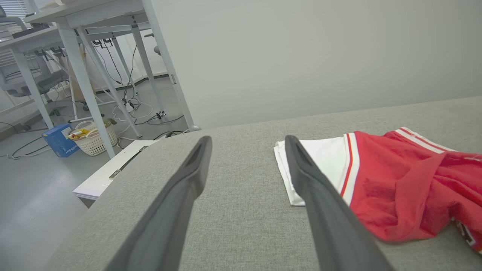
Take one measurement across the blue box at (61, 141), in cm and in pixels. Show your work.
Actual span ≈ 20.5 cm
Endpoints: (54, 127), (69, 155)
Span in the image = √((69 - 54)² + (155 - 127)²) = 32 px
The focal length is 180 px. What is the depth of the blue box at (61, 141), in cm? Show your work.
Distance = focal length × actual span / span in the image = 180 × 20.5 / 32 = 115.3 cm
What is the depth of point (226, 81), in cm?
60.7
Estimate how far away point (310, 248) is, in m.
0.181
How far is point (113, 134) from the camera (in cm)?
119.4
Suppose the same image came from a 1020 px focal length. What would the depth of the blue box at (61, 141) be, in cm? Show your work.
Distance = focal length × actual span / span in the image = 1020 × 20.5 / 32 = 653.4 cm
